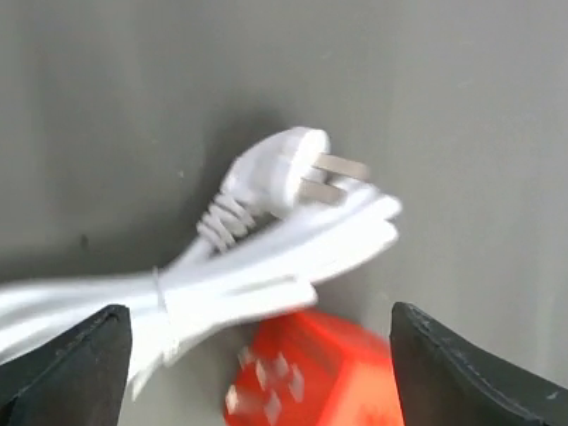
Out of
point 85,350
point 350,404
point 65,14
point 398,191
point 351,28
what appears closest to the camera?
point 85,350

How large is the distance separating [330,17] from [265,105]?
0.044 meters

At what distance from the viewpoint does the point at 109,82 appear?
7.28 inches

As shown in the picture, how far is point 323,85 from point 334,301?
0.098 metres

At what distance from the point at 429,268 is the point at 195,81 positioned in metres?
0.155

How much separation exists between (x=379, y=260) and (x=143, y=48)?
145 millimetres

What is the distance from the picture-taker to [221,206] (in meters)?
0.202

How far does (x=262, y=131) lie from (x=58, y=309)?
101 mm

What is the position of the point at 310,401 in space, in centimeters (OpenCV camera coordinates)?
(1.0, 6.9, 19.9)

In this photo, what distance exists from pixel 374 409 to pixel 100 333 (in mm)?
118

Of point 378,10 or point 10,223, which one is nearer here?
point 10,223

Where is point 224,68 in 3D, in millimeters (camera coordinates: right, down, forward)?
(-22, -53, 205)

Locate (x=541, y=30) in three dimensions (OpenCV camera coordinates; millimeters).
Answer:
(129, -91, 286)

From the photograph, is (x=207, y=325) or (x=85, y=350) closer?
(x=85, y=350)

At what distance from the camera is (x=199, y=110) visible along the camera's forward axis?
0.668ft

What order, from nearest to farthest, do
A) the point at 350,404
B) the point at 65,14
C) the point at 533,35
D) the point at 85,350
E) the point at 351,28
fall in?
the point at 85,350 → the point at 65,14 → the point at 350,404 → the point at 351,28 → the point at 533,35

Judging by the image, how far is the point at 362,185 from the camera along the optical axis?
0.665ft

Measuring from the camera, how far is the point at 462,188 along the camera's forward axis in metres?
0.283

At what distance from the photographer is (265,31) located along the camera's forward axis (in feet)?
0.689

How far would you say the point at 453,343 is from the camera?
0.368 feet

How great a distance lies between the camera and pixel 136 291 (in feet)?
0.579

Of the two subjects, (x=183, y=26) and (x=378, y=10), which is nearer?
(x=183, y=26)

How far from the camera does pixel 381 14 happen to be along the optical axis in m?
0.235
